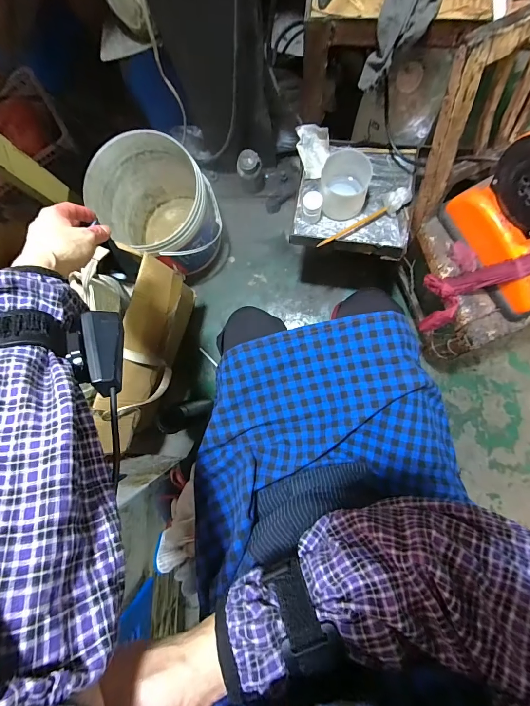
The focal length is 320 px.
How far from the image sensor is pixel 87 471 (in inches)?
8.05

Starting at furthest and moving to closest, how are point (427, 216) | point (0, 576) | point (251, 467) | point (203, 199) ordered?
point (203, 199) > point (427, 216) > point (251, 467) > point (0, 576)

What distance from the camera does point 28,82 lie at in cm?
97.2

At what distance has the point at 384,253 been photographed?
65.0cm

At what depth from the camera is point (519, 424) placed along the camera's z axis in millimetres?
860

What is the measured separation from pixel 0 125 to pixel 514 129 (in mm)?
1272

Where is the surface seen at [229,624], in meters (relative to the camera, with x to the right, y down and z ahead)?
(-0.022, 0.169, 0.199)

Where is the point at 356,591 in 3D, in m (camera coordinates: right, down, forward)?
(0.056, 0.147, 0.197)

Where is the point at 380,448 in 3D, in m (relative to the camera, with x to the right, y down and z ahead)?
(0.154, 0.128, 0.430)

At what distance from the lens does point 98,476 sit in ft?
0.686

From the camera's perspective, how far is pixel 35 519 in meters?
0.161

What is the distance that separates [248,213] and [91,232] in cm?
70.3

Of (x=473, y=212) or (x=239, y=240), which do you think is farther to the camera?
(x=239, y=240)

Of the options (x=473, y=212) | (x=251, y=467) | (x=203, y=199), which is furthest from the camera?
(x=203, y=199)

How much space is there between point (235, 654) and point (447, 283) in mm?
635

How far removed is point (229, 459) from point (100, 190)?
0.711m

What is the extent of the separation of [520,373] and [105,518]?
1.039 m

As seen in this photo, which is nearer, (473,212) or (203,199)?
(473,212)

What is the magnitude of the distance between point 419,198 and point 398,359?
362 millimetres

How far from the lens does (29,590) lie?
14.5 centimetres

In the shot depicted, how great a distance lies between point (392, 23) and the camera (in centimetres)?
44.1

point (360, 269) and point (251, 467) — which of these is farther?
point (360, 269)

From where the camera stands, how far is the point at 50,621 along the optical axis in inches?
5.74
